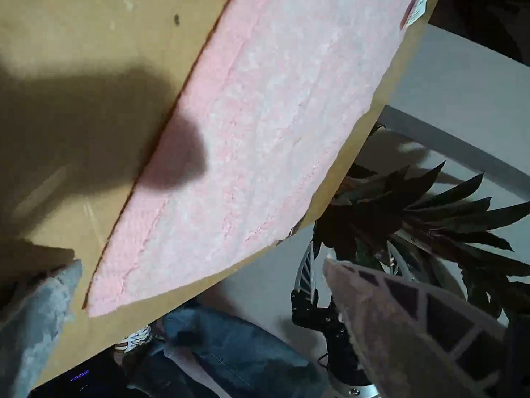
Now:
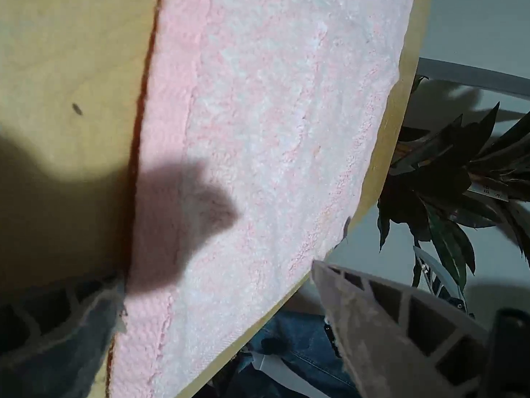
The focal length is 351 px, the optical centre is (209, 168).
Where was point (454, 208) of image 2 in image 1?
[381, 247]
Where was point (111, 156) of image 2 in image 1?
[179, 65]
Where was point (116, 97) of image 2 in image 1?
[199, 23]
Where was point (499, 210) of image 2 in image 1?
[421, 260]
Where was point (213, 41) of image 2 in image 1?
[269, 11]
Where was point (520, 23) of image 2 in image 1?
[483, 96]
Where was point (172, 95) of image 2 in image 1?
[231, 40]
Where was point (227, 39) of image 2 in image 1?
[278, 14]
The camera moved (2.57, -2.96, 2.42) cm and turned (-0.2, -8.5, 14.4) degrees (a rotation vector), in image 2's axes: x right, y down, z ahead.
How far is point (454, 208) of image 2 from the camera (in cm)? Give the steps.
Match in image 1: (381, 247)
Lens distortion: too large to triangulate
Estimated depth ≈ 85.3 cm
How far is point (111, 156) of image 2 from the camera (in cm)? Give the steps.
Match in image 1: (179, 65)
Lens distortion: small
With the camera's turn undone = (179, 65) rotated by (0.2, 8.5, -14.4) degrees = (206, 69)
Shift in x = 206 − 111 = 95 px
Pixels from centre = 206 − 209 = -3 px
Depth = (focal length × move right − pixels from centre × move ahead) ÷ shift = (351 × 2.57 − (-3) × 2.42) ÷ 95 = (902.07 − (-7.26)) ÷ 95 = 909.33 ÷ 95 = 9.6 cm
